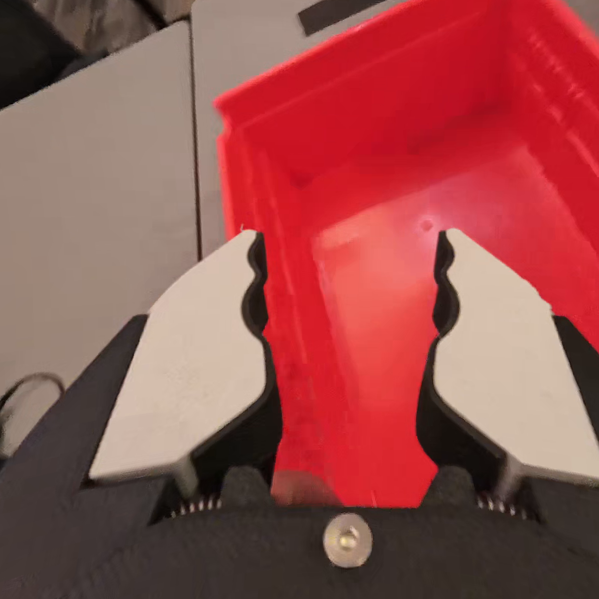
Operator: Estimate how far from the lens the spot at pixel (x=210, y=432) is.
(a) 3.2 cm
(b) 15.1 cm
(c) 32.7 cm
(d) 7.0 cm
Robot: d
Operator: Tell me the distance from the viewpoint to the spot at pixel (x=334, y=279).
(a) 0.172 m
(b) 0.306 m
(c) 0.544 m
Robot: b
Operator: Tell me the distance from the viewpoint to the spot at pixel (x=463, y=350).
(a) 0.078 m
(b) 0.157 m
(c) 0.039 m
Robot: a
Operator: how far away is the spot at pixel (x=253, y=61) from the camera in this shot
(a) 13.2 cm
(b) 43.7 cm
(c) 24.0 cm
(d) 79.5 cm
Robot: b
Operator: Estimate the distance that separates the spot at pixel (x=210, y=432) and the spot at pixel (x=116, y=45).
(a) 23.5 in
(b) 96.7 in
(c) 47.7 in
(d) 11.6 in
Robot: b
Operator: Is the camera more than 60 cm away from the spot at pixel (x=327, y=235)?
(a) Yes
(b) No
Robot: b
